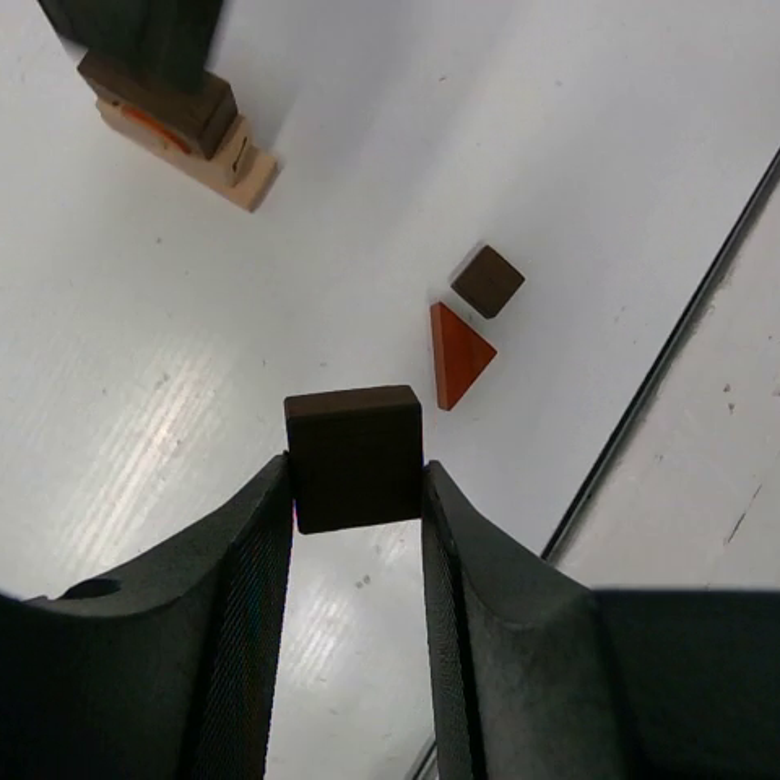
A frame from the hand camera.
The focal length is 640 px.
Prompt: Where along the depth axis is the dark brown cube near column 355, row 439, counting from the camera?
Response: Roughly 139 millimeters

Prompt: distance camera the reddish-brown triangular wedge
Response: Roughly 341 millimeters

Prompt: In the real world, how wide is the dark brown cube near column 355, row 439?
Response: Roughly 29 millimeters

